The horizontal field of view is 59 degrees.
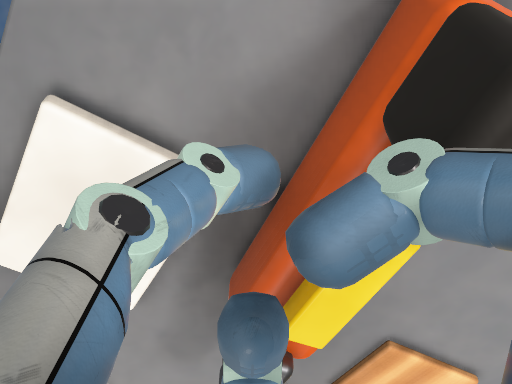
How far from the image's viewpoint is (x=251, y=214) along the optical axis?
0.257 metres

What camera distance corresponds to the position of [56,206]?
240mm

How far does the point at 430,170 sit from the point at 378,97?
8.9cm

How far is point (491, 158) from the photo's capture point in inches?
3.19

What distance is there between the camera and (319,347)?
0.726 feet

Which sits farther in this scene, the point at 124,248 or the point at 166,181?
the point at 166,181

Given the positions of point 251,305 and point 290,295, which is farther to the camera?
point 290,295

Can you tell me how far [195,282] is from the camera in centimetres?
29.2

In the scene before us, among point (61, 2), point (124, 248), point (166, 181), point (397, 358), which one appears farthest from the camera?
point (397, 358)

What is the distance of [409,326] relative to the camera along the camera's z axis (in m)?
0.318

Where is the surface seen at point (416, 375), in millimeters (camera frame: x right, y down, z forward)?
(120, 137, 341)

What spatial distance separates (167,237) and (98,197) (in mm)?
14

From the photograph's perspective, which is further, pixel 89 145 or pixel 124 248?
pixel 89 145

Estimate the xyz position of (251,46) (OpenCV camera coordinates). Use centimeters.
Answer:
(-0.2, -6.4, 19.9)

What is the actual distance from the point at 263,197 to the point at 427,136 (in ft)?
0.163

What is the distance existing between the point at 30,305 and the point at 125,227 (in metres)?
0.021

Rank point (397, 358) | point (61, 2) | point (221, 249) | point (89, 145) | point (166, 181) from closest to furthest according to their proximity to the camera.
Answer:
point (166, 181), point (61, 2), point (89, 145), point (221, 249), point (397, 358)

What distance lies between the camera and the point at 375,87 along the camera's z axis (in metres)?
0.174

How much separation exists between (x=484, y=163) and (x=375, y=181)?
0.020m

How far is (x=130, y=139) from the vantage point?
21.9 centimetres

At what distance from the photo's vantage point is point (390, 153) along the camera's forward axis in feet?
0.317

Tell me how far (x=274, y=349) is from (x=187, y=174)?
4.6cm

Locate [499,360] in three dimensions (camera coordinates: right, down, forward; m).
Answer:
(0.182, 0.126, 0.342)
